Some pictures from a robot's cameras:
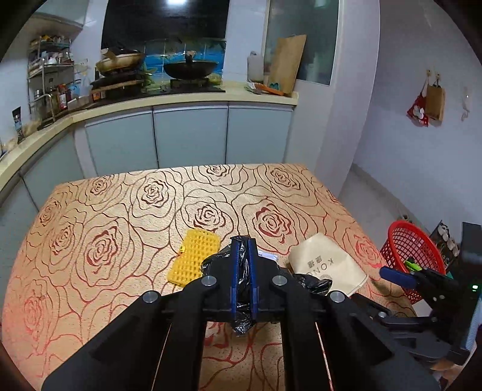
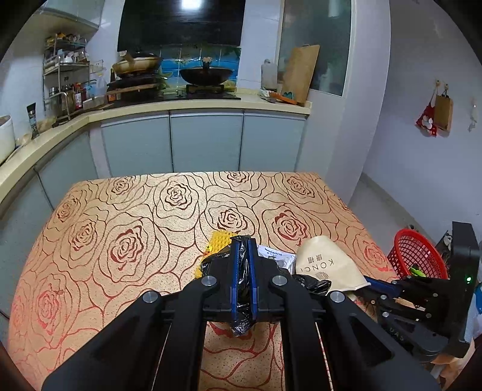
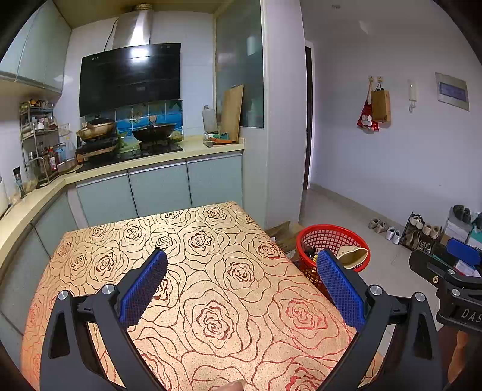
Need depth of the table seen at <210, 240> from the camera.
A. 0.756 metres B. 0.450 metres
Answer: B.
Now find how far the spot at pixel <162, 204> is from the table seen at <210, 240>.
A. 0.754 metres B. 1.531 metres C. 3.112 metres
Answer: A.
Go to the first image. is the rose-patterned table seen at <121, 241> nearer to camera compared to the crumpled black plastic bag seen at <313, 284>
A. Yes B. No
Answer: B.
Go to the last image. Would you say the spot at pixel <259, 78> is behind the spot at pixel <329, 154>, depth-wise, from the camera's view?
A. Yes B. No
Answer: B.
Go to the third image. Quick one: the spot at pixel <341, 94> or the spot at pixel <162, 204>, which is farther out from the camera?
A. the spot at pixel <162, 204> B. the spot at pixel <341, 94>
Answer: B.
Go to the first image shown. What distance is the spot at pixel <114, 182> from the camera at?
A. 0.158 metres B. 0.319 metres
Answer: B.
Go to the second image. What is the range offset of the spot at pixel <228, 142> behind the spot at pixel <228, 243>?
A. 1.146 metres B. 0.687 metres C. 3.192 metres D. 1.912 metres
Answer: B.
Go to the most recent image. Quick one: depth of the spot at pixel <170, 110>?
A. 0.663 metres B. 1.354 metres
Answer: B.
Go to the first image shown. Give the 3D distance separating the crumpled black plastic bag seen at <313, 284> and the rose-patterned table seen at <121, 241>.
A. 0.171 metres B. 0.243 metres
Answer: B.
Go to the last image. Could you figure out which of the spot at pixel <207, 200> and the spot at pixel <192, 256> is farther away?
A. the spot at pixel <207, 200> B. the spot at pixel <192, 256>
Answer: A.
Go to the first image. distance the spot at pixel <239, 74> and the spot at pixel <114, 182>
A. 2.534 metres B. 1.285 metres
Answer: B.
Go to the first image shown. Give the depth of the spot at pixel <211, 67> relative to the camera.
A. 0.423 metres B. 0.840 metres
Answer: B.
